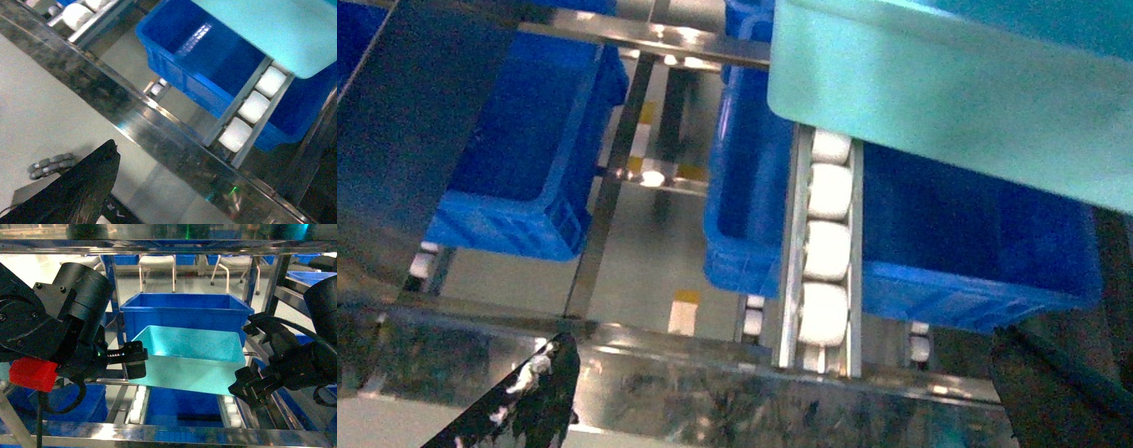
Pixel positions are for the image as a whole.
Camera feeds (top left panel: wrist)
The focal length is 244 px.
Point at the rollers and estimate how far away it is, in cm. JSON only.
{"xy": [256, 104], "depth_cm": 25.5}
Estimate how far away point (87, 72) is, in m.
0.24
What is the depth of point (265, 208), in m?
0.21
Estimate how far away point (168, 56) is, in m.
0.51
